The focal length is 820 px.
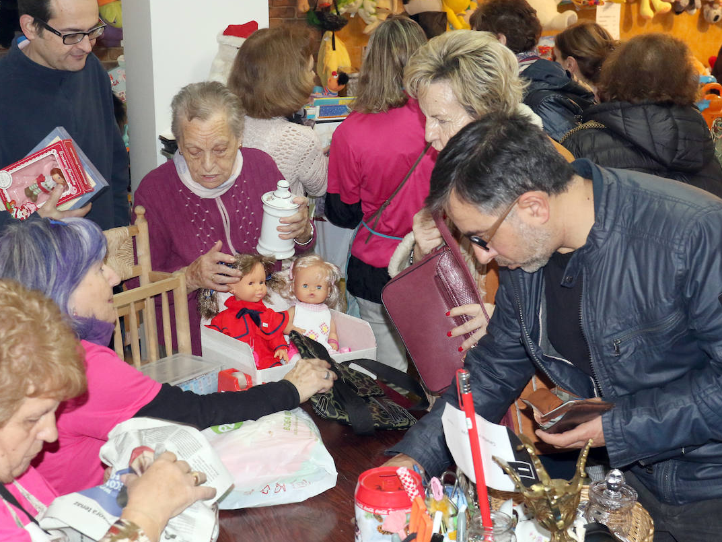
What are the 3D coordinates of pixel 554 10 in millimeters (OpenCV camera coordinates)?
(1692, -2274, 7143)

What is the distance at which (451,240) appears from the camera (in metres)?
2.20

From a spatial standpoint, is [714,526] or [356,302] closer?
[714,526]

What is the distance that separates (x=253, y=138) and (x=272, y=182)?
27cm

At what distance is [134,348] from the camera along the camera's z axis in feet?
7.81

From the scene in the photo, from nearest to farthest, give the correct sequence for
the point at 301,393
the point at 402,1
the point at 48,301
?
1. the point at 48,301
2. the point at 301,393
3. the point at 402,1

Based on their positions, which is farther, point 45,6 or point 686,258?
point 45,6

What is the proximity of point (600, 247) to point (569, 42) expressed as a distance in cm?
276

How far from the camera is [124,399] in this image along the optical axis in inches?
68.5

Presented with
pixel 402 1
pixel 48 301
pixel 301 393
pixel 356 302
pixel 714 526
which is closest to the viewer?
pixel 48 301

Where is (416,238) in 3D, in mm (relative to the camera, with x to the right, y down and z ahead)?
(168, -99, 2456)

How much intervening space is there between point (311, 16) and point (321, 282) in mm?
3904

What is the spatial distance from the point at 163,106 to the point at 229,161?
83cm

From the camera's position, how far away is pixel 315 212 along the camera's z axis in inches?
144

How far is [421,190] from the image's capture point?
9.67ft

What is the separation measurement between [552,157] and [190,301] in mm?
1533

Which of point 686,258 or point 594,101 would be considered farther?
point 594,101

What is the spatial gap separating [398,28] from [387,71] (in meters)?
0.16

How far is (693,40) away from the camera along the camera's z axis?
861cm

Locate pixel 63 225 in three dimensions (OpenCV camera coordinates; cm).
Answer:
(-65, -10, 180)

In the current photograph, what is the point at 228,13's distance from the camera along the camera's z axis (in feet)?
11.6

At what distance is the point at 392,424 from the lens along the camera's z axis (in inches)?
81.7

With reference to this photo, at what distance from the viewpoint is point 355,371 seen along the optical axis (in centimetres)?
232
